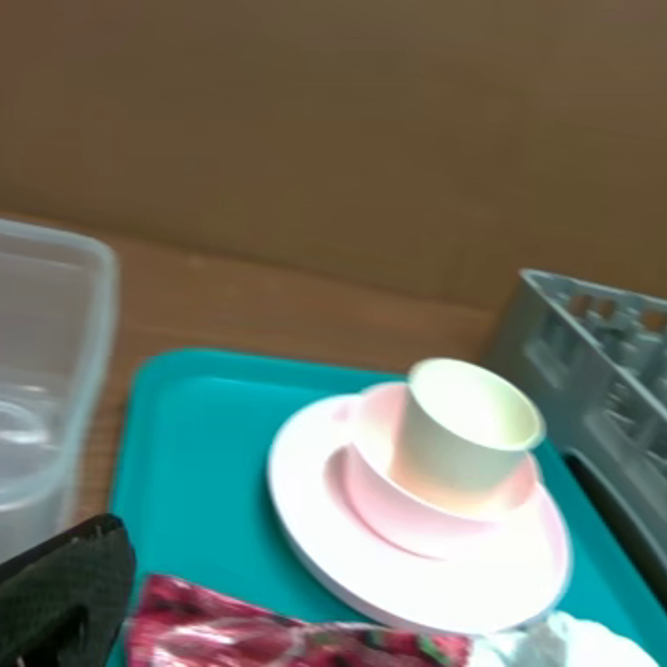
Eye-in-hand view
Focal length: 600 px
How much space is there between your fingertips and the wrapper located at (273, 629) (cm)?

~18.1 centimetres.

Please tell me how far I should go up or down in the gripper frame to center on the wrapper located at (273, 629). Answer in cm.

14.2 centimetres down.

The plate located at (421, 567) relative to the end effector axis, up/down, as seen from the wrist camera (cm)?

18.0 centimetres down.

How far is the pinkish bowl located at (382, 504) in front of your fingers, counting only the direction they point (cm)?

~17.6 centimetres.

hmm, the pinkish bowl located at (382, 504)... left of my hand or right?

Left.

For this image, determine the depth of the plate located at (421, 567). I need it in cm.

~32.1 centimetres.

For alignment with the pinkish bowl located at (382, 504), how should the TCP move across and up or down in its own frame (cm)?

2.1 centimetres left, then 14.9 centimetres down.

